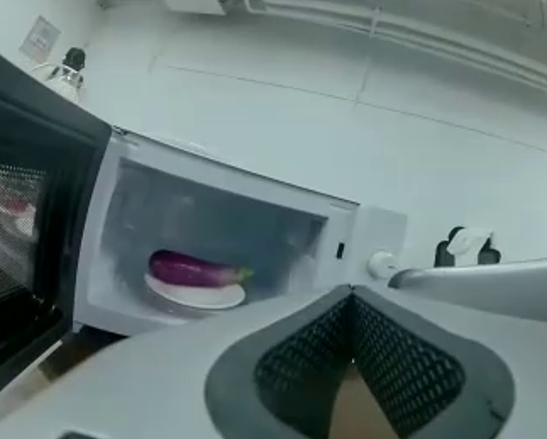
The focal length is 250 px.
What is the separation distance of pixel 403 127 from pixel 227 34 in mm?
2333

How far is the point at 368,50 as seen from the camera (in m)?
2.155

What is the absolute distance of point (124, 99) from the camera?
2.953m

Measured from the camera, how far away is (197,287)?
1.341 ft

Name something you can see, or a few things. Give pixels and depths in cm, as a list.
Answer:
- purple eggplant (192, 266): 41.0 cm

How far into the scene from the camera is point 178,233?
56.5cm

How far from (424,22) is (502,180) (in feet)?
5.576

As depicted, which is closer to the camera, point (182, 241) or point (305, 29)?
point (182, 241)

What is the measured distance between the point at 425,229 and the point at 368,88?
148.3 centimetres

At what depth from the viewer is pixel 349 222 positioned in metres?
0.364

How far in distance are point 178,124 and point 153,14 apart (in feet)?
6.480

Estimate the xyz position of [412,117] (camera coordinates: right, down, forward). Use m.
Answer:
(1.286, -0.942, 2.031)

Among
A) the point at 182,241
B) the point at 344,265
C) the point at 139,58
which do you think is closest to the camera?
the point at 344,265

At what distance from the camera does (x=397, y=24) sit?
1.601 meters

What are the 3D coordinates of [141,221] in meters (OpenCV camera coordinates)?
(-0.266, 0.011, 0.532)

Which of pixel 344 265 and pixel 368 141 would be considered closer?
pixel 344 265

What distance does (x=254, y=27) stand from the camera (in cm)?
253.0

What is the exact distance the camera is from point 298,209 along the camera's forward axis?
1.130ft
